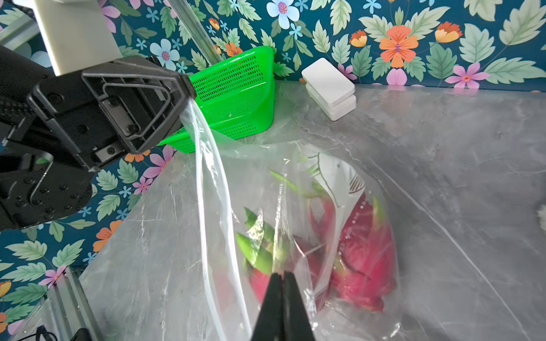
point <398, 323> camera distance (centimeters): 27.7
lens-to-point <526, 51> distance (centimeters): 31.7
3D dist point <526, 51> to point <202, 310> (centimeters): 66.7
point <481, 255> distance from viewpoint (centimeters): 27.5
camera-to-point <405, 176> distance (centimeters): 36.3
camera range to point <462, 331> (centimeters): 25.1
